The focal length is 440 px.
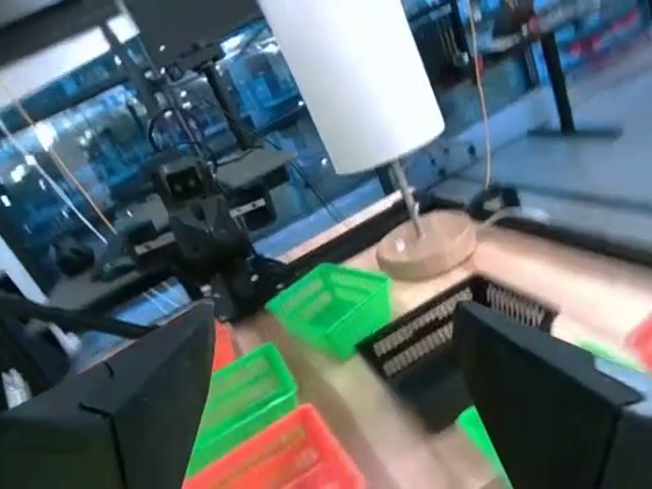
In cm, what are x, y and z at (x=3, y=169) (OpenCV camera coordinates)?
(-241.6, -56.6, 311.4)

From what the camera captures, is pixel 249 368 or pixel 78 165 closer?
pixel 249 368

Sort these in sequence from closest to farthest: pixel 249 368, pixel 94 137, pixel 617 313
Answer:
pixel 617 313, pixel 249 368, pixel 94 137

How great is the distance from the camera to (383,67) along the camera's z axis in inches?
20.50

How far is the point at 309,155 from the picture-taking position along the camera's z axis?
3695mm

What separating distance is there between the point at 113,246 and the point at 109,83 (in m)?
2.40

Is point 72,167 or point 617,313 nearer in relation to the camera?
point 617,313

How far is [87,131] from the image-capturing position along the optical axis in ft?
10.59

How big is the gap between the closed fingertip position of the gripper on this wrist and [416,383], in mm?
367

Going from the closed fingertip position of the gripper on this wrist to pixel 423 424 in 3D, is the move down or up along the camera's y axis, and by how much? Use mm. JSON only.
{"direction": "down", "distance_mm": 143}

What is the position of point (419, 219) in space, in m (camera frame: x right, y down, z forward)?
(0.137, -0.037, 0.669)

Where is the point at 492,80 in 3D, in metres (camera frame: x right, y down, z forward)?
(1.465, -1.449, 3.995)

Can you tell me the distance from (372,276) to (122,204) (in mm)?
3339

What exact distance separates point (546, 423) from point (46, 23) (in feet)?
12.73

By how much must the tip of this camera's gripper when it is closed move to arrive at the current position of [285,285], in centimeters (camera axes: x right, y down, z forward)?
(-7.4, 5.3, 65.6)

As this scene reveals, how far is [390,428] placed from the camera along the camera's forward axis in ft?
1.35

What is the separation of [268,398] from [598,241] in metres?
0.42

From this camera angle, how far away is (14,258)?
3171mm

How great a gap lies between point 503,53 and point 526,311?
271.7 centimetres

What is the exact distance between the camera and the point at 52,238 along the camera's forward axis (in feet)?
10.88

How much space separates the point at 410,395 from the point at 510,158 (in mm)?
3408

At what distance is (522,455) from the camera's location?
82 millimetres

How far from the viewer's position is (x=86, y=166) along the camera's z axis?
328.3 centimetres

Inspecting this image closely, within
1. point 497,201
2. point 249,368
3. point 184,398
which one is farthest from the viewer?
point 497,201

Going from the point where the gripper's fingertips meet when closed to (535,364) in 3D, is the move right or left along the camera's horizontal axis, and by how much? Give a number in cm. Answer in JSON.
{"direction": "right", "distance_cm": 3.3}

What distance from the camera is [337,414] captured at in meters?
0.45

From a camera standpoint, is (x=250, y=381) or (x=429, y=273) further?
(x=429, y=273)
